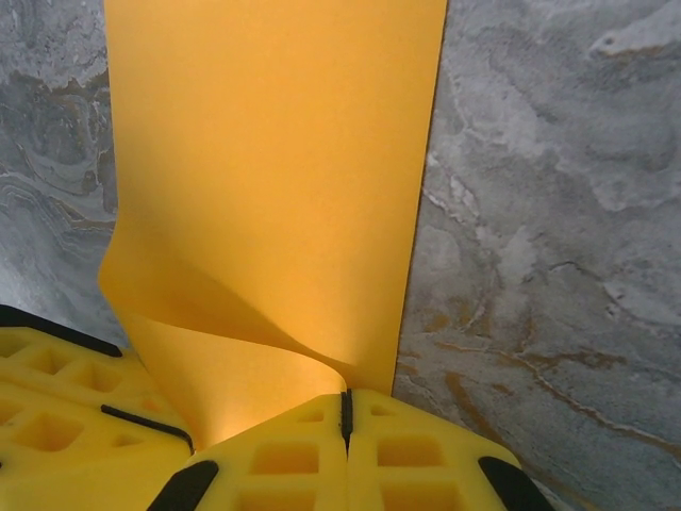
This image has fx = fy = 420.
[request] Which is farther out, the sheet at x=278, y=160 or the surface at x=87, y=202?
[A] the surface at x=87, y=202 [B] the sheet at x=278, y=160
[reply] A
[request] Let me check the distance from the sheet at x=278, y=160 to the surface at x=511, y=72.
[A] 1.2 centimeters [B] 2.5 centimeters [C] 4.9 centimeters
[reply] C
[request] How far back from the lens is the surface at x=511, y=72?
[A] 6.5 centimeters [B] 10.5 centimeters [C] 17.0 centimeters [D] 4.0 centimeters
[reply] A
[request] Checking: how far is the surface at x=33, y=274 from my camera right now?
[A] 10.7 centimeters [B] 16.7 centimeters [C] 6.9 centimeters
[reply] B
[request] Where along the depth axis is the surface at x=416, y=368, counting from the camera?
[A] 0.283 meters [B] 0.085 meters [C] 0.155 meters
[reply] B
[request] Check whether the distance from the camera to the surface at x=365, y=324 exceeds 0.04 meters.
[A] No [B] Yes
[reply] B
